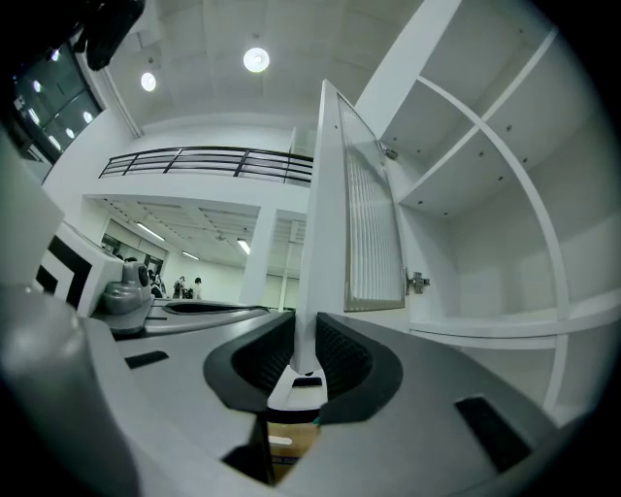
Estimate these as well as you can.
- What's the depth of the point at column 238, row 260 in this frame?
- approximately 4.85m
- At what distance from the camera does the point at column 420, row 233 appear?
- approximately 0.34m
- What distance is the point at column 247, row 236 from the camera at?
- approximately 3.38m
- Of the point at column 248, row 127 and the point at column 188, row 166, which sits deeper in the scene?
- the point at column 248, row 127
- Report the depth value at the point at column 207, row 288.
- approximately 4.58m
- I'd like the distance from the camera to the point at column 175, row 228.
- approximately 3.29m
